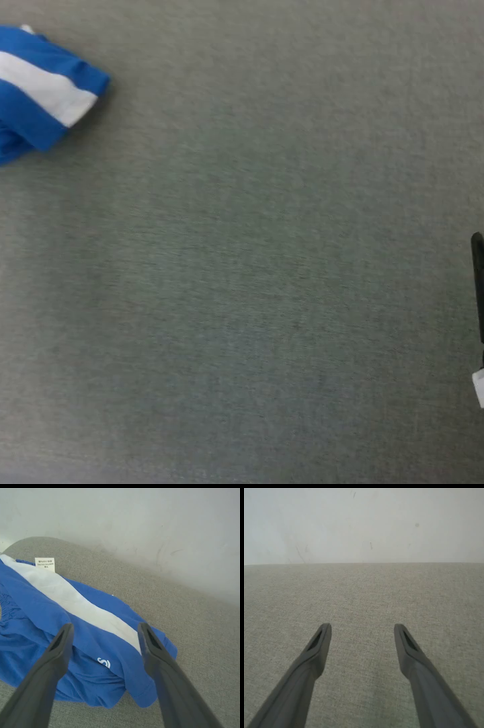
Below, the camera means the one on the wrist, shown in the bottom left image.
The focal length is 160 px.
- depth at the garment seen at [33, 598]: 19 centimeters
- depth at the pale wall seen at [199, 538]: 37 centimeters
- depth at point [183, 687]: 6 centimeters
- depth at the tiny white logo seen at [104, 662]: 16 centimeters
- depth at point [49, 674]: 7 centimeters
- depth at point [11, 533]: 53 centimeters
